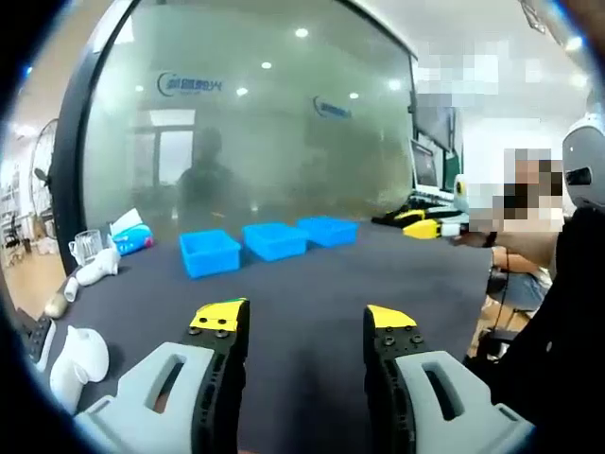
Which has more distance from the camera: point (208, 122) or point (371, 110)? Tell me briefly.
It's point (371, 110).
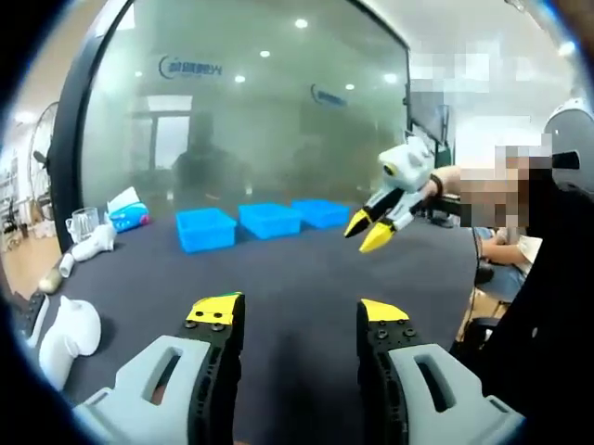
Which has more distance from the camera: point (298, 153) or point (323, 277)? Tell me briefly.
It's point (298, 153).
